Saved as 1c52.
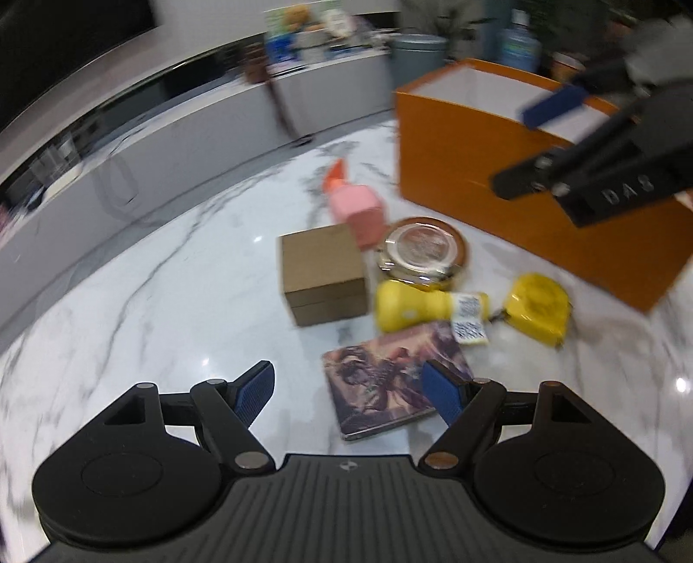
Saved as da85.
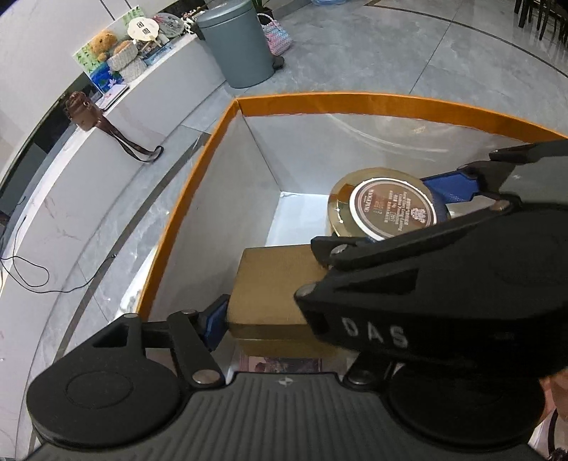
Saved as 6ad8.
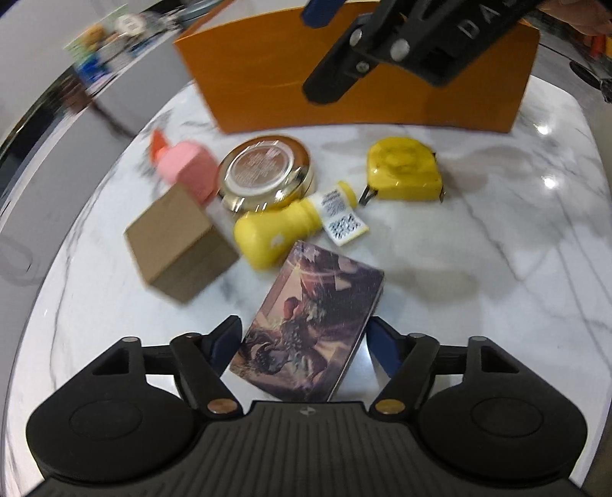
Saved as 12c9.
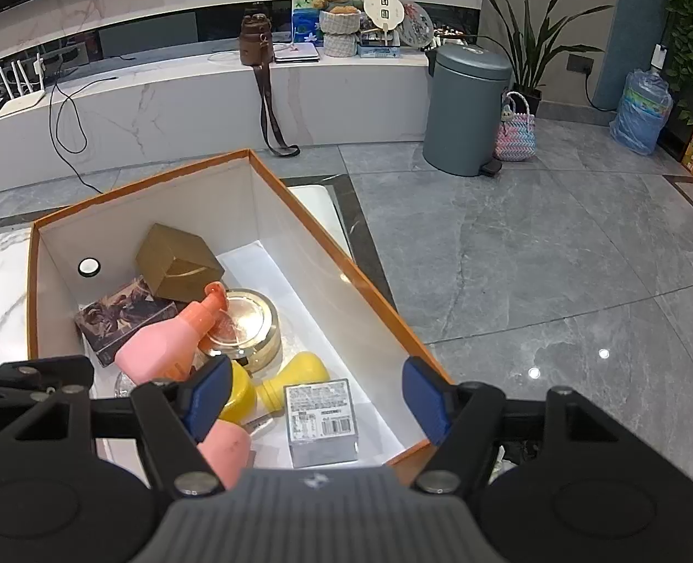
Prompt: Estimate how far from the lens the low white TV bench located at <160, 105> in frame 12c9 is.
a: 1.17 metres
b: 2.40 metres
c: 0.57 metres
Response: a

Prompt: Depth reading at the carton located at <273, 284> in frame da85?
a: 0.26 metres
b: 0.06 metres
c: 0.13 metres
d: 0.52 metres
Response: c

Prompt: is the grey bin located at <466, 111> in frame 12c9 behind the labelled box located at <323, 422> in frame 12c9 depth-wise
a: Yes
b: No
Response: a

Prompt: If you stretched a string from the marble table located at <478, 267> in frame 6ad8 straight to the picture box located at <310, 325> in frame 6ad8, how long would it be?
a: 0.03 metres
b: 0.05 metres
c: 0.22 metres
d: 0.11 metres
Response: d

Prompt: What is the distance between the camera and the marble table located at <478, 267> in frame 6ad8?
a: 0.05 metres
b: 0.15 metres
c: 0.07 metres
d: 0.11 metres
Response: b

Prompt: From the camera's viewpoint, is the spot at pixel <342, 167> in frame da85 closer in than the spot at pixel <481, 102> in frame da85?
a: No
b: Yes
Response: b

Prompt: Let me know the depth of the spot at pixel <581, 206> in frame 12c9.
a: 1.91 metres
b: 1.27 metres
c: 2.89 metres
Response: b

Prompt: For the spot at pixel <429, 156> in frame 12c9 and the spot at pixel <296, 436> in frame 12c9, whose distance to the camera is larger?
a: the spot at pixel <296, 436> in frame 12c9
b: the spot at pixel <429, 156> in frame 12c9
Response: b

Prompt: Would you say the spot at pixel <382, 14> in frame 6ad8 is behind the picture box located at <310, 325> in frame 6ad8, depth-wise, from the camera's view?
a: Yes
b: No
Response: b

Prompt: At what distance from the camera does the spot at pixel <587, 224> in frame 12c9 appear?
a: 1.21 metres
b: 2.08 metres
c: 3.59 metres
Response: a

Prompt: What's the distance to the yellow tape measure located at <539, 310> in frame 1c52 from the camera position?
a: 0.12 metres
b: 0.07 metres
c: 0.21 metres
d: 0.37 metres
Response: c

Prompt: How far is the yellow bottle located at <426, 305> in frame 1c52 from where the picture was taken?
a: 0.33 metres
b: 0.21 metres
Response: b

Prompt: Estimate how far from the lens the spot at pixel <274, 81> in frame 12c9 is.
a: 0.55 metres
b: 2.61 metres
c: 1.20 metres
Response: c

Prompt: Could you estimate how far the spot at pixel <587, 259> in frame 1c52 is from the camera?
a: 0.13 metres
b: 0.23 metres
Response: b

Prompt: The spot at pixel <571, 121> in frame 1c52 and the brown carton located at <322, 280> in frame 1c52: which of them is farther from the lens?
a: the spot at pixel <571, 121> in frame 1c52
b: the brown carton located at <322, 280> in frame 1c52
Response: a

